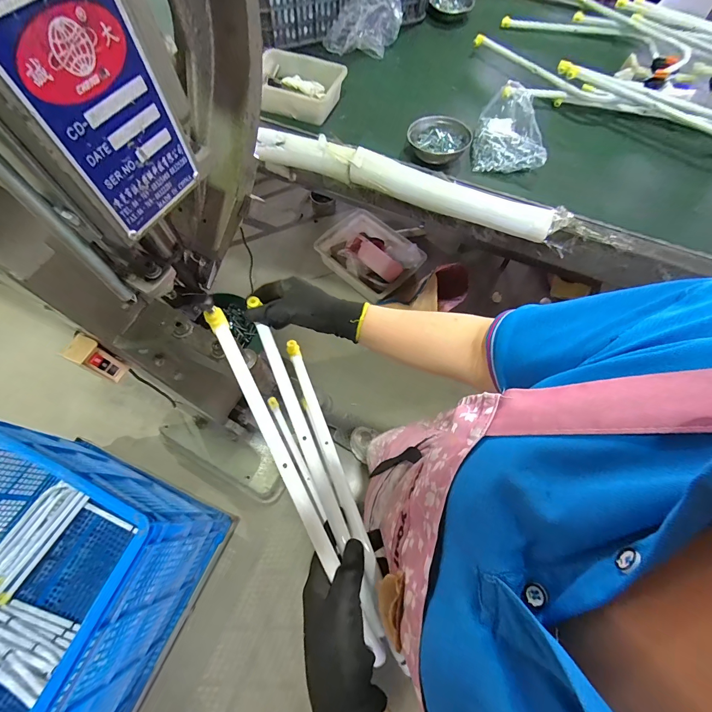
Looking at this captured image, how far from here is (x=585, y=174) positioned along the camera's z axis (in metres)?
0.890

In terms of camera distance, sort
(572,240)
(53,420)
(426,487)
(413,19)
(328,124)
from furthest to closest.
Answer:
(53,420) > (413,19) > (328,124) > (572,240) > (426,487)

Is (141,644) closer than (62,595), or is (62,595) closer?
(141,644)

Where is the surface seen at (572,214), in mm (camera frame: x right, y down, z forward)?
(492, -322, 772)

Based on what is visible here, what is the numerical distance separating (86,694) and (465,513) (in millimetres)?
988

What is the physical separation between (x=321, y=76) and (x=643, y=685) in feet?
3.985

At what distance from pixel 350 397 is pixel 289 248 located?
94.6cm

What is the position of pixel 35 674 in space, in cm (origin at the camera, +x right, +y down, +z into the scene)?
(-88.0, 87.4, 93.3)

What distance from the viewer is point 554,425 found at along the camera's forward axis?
0.204 m

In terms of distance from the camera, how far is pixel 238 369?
399mm

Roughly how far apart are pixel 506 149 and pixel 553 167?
13.6 centimetres

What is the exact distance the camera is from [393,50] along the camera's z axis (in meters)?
1.116

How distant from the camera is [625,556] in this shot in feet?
0.500

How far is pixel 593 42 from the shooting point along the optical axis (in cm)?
120.7

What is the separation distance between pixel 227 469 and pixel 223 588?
403 millimetres

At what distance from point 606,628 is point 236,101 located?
0.391 meters

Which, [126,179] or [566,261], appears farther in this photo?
[566,261]

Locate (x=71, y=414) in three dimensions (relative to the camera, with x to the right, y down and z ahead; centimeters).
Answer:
(-124.4, 25.7, 149.0)

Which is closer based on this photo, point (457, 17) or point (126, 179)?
point (126, 179)

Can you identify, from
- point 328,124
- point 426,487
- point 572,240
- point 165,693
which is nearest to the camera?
point 426,487

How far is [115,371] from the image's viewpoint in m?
0.674

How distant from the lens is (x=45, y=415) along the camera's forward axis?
1483 mm

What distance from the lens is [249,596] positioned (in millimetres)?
1204
